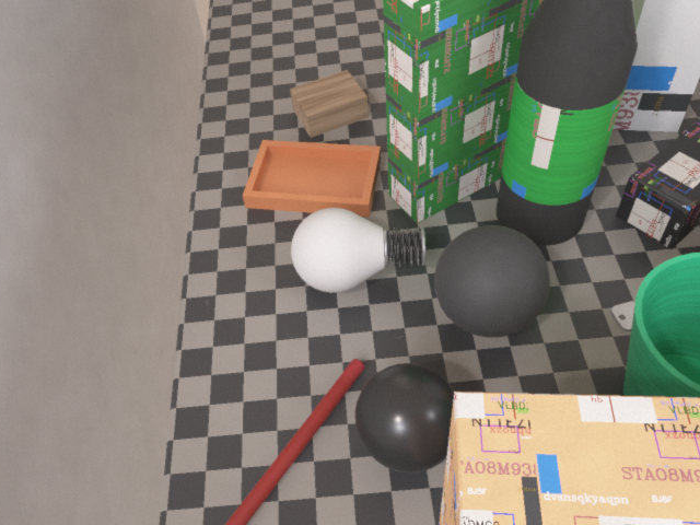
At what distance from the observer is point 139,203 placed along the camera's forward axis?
1.161m

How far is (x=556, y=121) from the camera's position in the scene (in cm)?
38.2

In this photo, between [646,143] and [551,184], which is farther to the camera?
[646,143]

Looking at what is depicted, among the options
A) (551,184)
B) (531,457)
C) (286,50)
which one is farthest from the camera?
(286,50)

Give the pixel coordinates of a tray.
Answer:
[313,177]

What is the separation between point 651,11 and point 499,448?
35.8 cm

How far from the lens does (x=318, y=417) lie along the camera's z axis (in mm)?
385

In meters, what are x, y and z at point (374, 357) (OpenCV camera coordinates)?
(0.015, 0.058, 0.417)

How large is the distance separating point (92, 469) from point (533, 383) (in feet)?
2.155

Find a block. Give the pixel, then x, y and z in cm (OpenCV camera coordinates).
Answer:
(329, 103), at (-1.6, -12.8, 54.1)

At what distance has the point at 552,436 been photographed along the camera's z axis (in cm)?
21.5

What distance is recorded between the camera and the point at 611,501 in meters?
0.202

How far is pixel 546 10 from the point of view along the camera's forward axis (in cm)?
35.4

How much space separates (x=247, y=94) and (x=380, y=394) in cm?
34.5

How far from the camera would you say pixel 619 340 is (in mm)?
414

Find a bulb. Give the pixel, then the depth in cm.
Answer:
(349, 249), 41.2 cm

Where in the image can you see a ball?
[491,281]

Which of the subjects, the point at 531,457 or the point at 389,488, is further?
the point at 389,488

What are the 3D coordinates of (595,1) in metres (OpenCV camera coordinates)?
(0.120, -0.128, 0.336)

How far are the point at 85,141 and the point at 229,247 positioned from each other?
567mm

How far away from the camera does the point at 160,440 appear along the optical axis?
1.142 metres
